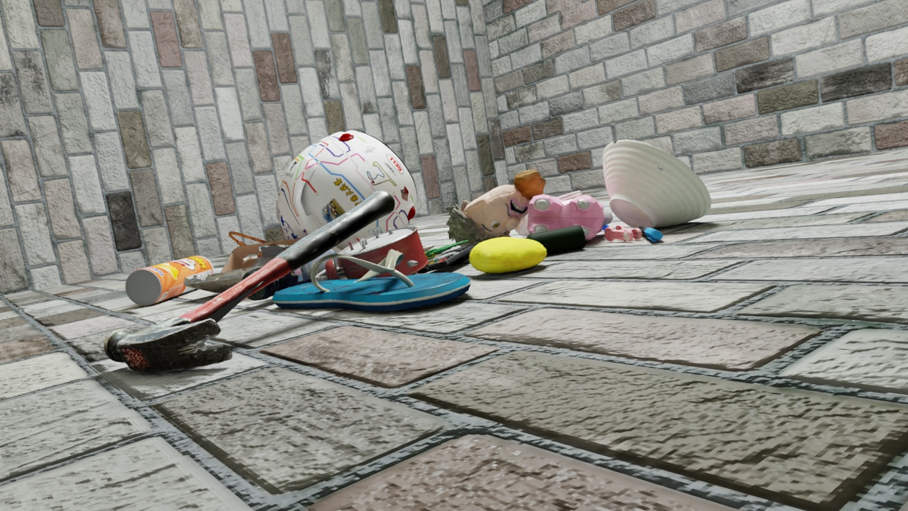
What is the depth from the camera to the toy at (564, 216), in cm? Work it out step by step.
Edge pixels: (527, 210), (611, 219)
Actual size across the line of sight ≈ 12.8 cm
Apparent size = √((611 - 527)² + (219 - 210)²) = 84 px
Focal length ≈ 650 px
Depth = focal length · actual size / apparent size = 650 · 12.8 / 84 = 99.0 cm
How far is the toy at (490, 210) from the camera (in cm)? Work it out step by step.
Edge pixels: (448, 236), (544, 188)
Actual size across the line of sight ≈ 16.6 cm
Apparent size = √((544 - 448)² + (236 - 188)²) = 107 px
Depth = focal length · actual size / apparent size = 650 · 16.6 / 107 = 100.8 cm
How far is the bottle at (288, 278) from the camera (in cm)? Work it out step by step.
Edge pixels: (248, 298), (336, 252)
Actual size across the line of sight ≈ 13.6 cm
Apparent size = √((336 - 248)² + (298 - 252)²) = 99 px
Depth = focal length · actual size / apparent size = 650 · 13.6 / 99 = 89.3 cm
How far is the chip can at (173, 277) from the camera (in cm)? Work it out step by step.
Edge pixels: (125, 290), (212, 268)
Actual size across the line of sight ≈ 16.3 cm
Apparent size = √((212 - 125)² + (290 - 268)²) = 90 px
Depth = focal length · actual size / apparent size = 650 · 16.3 / 90 = 117.7 cm
